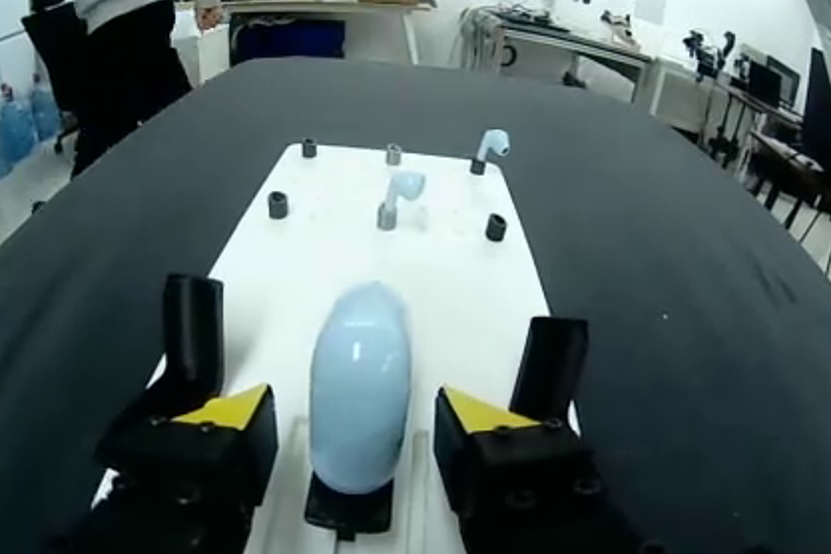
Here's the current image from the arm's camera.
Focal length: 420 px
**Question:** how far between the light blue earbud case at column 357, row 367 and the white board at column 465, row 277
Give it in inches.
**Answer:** 4.7 in

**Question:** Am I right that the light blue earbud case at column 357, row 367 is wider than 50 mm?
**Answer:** No

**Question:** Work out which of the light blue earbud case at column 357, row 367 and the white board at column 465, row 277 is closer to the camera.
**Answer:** The light blue earbud case

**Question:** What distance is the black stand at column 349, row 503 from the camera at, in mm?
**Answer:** 87 mm

